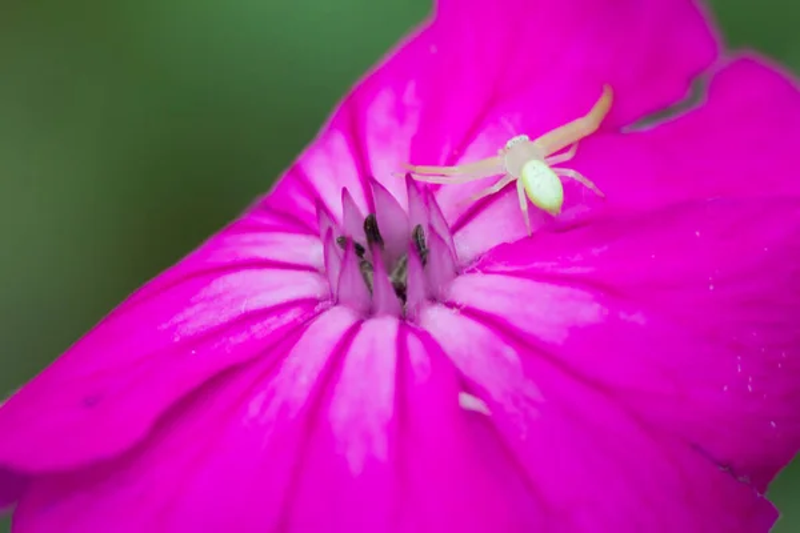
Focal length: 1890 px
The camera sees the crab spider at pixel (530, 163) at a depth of 8.2 cm.
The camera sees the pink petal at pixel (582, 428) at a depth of 7.5 cm.
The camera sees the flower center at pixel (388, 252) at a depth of 8.7 cm.
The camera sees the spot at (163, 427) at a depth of 7.9 cm.
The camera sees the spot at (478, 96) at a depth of 9.1 cm.
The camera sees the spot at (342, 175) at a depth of 9.0 cm.
